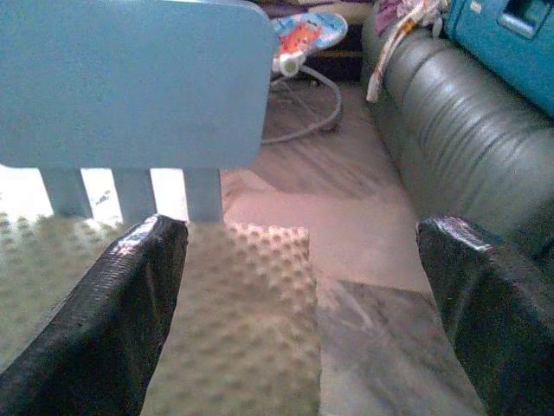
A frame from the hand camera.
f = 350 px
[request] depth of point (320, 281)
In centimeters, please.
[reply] 89cm
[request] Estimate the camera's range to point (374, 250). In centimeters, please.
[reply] 96cm
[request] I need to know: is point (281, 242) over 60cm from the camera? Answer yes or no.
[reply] No
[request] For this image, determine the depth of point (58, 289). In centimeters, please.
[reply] 37cm
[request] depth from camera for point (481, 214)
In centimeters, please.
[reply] 61cm
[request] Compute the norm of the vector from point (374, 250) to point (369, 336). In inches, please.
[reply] 10in
